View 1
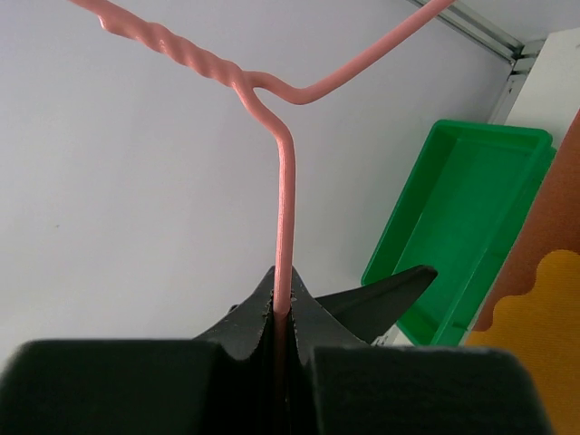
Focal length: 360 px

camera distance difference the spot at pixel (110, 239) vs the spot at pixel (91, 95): 3.2 inches
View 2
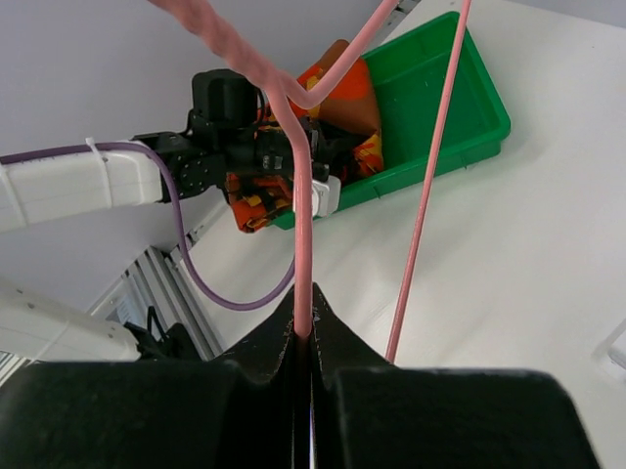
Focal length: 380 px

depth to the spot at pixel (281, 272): 23.8 inches
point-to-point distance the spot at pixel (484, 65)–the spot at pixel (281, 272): 17.4 inches
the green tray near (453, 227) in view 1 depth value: 25.5 inches
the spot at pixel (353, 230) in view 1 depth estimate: 28.5 inches
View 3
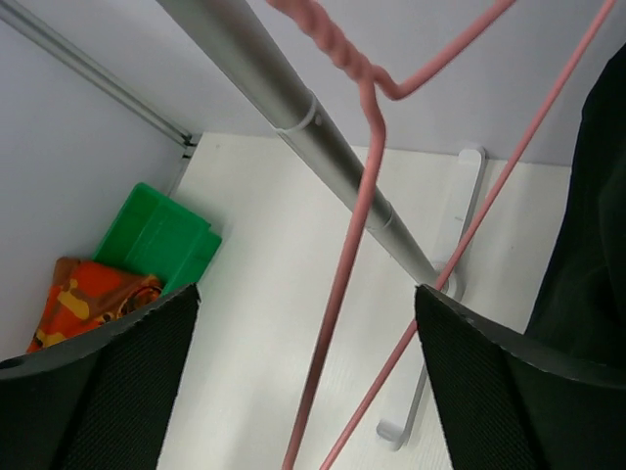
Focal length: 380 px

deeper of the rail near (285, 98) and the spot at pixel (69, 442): The rail near (285, 98)
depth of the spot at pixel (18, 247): 26.5 inches
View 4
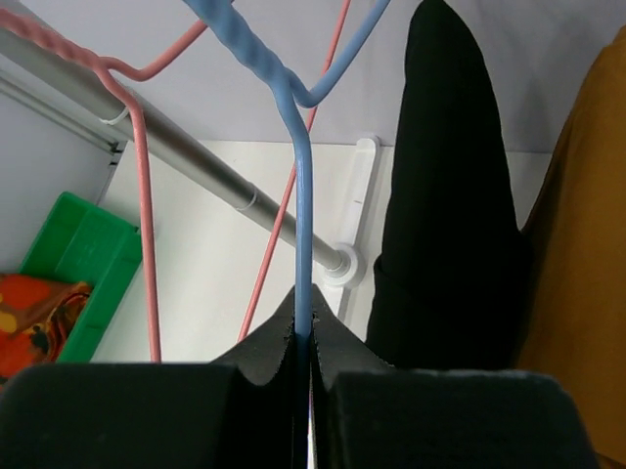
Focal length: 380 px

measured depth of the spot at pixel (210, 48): 17.2 inches
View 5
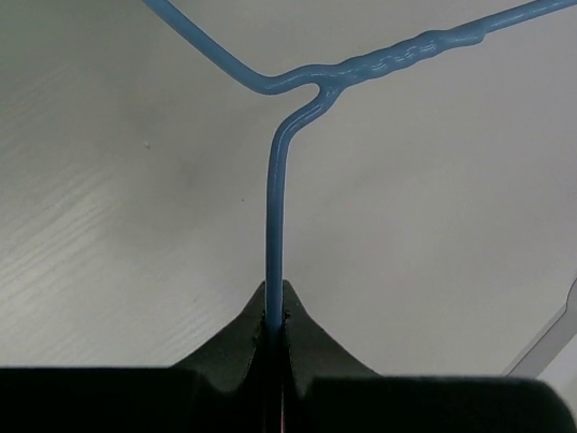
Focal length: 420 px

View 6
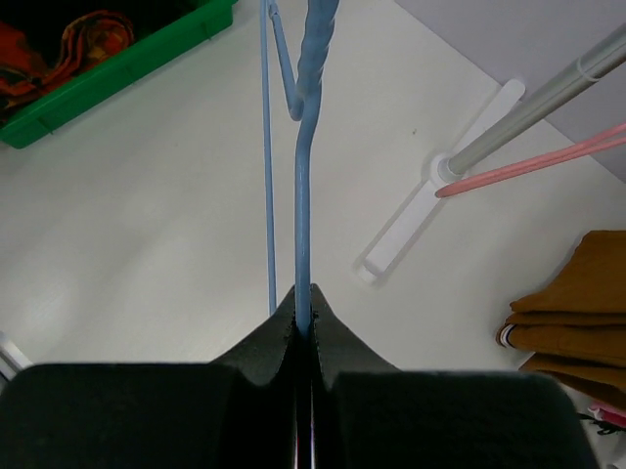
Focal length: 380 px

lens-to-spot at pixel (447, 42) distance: 22.8 inches
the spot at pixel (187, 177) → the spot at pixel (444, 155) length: 13.4 inches
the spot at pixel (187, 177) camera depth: 19.6 inches
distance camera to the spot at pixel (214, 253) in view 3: 26.3 inches
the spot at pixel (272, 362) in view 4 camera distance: 3.0 inches
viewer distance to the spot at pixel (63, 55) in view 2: 20.8 inches
